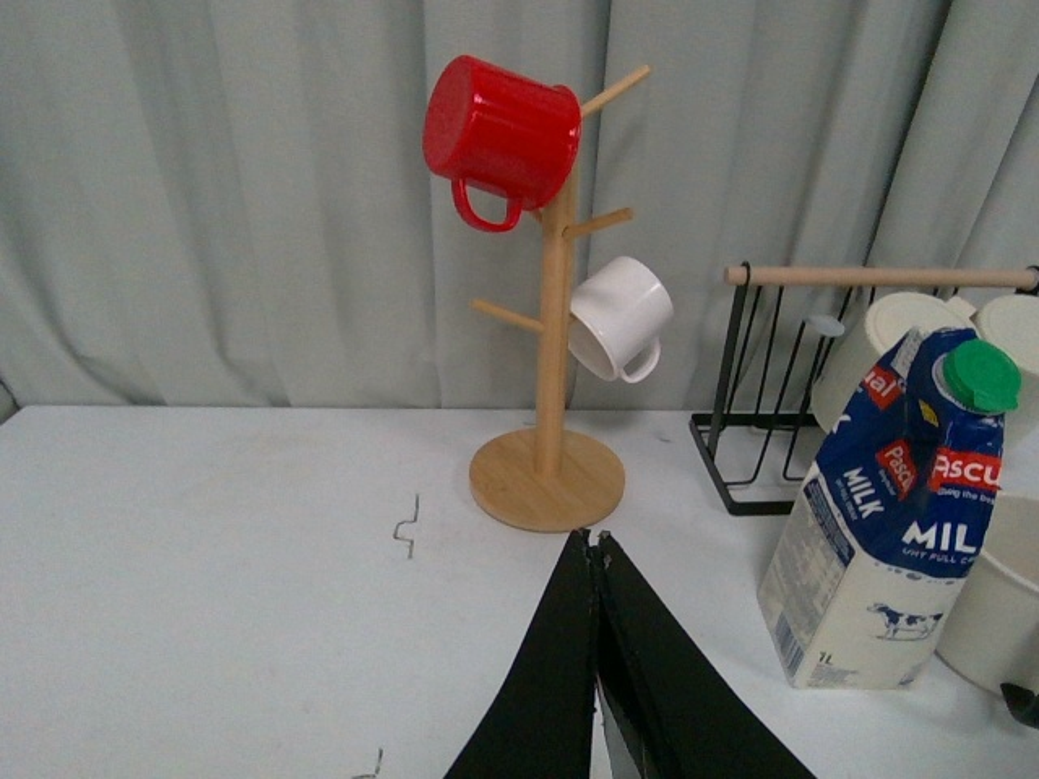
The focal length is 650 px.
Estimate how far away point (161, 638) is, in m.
0.40
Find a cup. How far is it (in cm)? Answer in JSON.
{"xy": [622, 307], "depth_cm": 46.2}
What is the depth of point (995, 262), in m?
0.54
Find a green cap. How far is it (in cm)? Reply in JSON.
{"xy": [982, 377], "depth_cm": 27.6}
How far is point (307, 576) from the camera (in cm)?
44.6
